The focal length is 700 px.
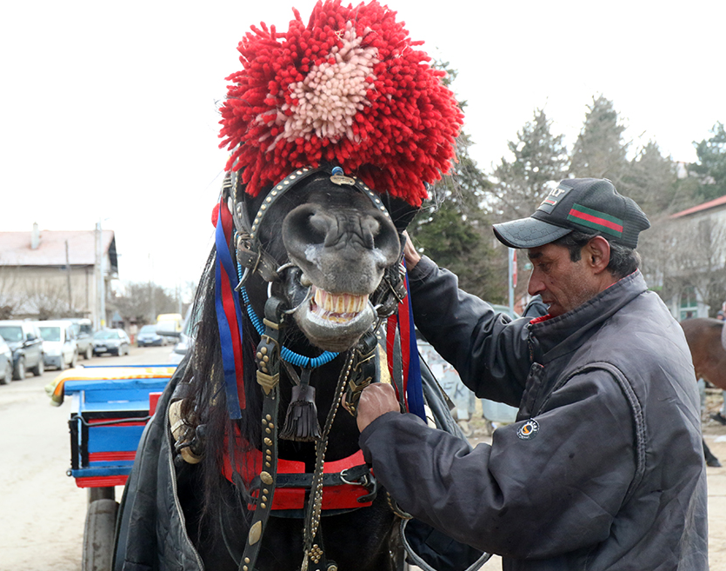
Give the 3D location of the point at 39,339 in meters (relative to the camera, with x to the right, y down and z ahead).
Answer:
(-9.57, 1.60, 21.14)

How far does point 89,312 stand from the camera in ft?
157

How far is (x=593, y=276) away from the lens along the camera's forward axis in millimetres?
1904

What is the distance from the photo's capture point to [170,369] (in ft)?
14.2

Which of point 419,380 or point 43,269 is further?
point 43,269

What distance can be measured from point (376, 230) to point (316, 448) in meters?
0.63

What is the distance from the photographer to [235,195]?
72.8 inches

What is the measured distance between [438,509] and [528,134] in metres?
21.2

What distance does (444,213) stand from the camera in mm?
12450

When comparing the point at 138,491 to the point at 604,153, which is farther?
the point at 604,153

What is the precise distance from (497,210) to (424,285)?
48.3 feet

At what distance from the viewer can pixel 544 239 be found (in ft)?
6.25

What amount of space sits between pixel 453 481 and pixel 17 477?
281 inches

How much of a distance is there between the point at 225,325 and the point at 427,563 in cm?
88

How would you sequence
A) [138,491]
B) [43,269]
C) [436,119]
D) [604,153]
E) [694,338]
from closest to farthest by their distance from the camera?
[436,119] < [138,491] < [694,338] < [604,153] < [43,269]

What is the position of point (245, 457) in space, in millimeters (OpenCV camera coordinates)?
(-308, 453, 1858)

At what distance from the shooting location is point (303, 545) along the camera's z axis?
1.93m

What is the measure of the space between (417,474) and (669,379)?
2.03ft

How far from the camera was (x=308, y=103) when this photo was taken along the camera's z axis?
5.41 feet

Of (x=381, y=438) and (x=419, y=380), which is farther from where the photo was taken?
(x=419, y=380)

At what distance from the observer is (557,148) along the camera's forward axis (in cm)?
1983

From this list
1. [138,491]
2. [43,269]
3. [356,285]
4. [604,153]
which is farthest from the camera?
[43,269]

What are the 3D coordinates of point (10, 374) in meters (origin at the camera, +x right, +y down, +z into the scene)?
(-9.14, 2.30, 18.55)
